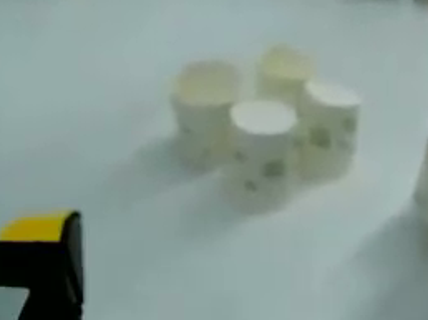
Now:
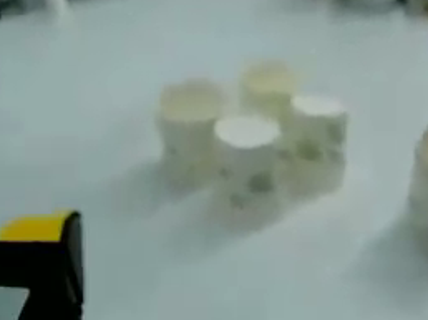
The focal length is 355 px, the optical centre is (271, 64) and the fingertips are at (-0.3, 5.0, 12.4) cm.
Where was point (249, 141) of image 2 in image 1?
[266, 128]
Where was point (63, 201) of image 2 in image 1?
[69, 188]
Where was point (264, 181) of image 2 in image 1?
[278, 167]
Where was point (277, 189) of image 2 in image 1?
[289, 174]
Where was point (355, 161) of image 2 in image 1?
[365, 150]
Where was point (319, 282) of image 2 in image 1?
[325, 270]
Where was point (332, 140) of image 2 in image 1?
[345, 130]
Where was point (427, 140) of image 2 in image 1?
out of view
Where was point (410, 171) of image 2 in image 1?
[419, 165]
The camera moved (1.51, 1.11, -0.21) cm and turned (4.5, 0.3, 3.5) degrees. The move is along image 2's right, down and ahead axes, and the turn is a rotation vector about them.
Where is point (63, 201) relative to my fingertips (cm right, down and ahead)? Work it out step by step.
Same point in image 1: (69, 188)
Lens distortion: too large to triangulate
Depth ≈ 27.6 cm
Right of the camera ≈ -19.8 cm
Down from the camera ≈ 13.0 cm
Offset = (right, down, depth) - fingertips = (-19.8, 13.0, 27.6) - (-0.3, 5.0, 12.4) = (-19.5, 8.0, 15.2) cm
Would the fingertips close on that exact spot? no
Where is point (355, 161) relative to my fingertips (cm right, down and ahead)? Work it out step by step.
Same point in image 1: (365, 150)
Lens distortion: small
With the camera's turn undone = (365, 150) rotated by (-4.5, -0.3, -3.5) degrees = (371, 174)
Shift in x = 371 - 355 = 16 px
Pixels from centre = 371 - 271 = 100 px
Depth = (focal length · move right - pixels from centre · move ahead) / shift = (355 · 1.51 - 100 · (-0.21)) / 16 = (536.05 - (-21)) / 16 = 557.05 / 16 = 34.8 cm
Right of the camera ≈ 8.6 cm
Down from the camera ≈ 10.0 cm
Offset = (right, down, depth) - fingertips = (8.6, 10.0, 34.8) - (-0.3, 5.0, 12.4) = (8.9, 5.0, 22.4) cm
Would the fingertips close on that exact spot? no
